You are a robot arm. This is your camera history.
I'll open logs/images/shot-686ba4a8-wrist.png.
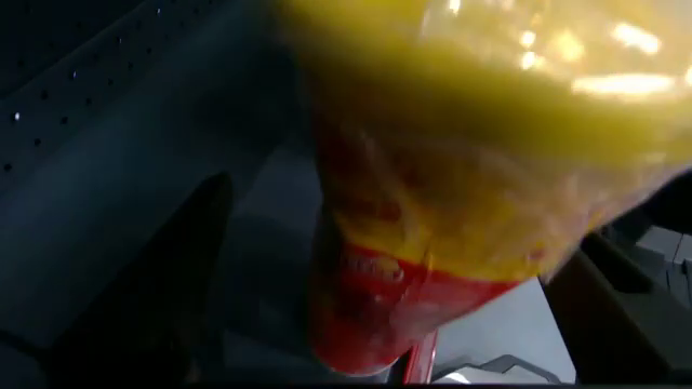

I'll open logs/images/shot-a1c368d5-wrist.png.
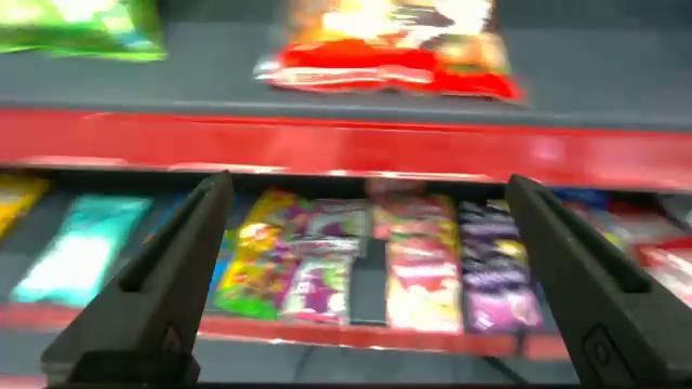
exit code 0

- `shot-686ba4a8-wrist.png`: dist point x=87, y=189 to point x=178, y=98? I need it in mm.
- 108 mm.
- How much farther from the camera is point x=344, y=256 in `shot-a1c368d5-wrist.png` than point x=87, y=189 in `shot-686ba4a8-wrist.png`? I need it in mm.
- 343 mm.
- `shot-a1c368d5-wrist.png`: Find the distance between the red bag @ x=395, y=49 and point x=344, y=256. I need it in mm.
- 407 mm.
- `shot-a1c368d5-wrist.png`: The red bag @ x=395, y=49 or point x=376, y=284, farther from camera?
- Point x=376, y=284.
